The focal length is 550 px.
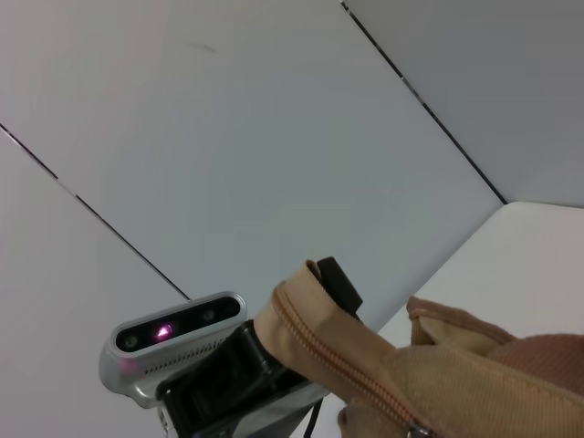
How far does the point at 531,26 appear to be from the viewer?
50.7 centimetres

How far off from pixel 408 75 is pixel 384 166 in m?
0.122

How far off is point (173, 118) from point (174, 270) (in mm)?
192

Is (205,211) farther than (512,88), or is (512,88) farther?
(205,211)

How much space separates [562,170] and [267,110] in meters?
0.354

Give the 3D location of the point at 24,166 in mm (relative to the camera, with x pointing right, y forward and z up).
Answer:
(-319, 650, 63)

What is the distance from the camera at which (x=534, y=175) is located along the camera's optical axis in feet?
2.207

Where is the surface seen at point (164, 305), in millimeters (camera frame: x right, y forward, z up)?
(-171, 712, -109)

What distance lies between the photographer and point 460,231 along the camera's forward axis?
787 millimetres

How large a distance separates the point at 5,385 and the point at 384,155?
55.9 centimetres

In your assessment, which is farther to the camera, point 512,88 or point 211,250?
point 211,250

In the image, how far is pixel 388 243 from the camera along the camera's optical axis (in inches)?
30.23

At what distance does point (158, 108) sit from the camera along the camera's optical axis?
2.209 feet

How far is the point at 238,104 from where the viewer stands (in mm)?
694

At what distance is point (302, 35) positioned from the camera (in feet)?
2.292

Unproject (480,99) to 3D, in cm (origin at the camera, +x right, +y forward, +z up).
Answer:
(21.1, 64.5, 14.1)

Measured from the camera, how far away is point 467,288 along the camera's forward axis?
0.681 meters

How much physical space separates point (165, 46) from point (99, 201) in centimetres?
20.3

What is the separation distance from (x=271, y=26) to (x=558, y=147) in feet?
1.192

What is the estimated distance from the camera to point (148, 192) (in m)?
0.687
